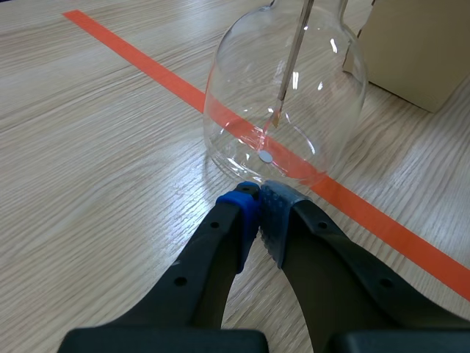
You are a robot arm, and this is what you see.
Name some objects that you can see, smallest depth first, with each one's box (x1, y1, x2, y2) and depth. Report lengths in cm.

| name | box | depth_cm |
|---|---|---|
| clear glass flask | [203, 0, 367, 186] | 14.9 |
| orange tape strip | [64, 10, 470, 300] | 17.1 |
| brown cardboard box | [358, 0, 470, 112] | 25.0 |

